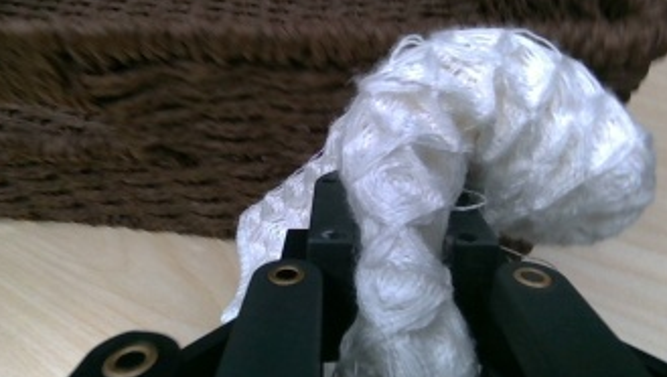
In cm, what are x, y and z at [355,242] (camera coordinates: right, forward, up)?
(0.4, 8.0, -1.0)

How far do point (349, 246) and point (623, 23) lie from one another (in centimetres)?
8.7

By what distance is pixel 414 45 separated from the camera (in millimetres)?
83

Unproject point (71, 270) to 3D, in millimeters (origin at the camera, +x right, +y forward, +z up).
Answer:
(-121, 206, -38)

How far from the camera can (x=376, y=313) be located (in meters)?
0.073

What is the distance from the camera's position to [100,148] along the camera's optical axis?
154mm

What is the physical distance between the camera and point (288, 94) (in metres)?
0.122

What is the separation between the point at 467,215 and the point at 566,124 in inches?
0.96

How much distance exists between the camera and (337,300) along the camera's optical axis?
0.079 metres

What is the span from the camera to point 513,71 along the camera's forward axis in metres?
0.079

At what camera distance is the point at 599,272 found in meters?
0.187

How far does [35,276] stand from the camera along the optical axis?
0.205m

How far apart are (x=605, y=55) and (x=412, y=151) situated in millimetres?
58

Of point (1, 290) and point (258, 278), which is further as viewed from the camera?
point (1, 290)

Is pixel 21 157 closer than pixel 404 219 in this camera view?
No

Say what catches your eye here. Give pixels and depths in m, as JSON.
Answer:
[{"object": "basket wall", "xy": [114, 132], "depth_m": 0.151}, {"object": "cloth", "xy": [477, 163], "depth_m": 0.085}]

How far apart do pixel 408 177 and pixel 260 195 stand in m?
0.103

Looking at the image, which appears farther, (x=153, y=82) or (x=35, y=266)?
(x=35, y=266)
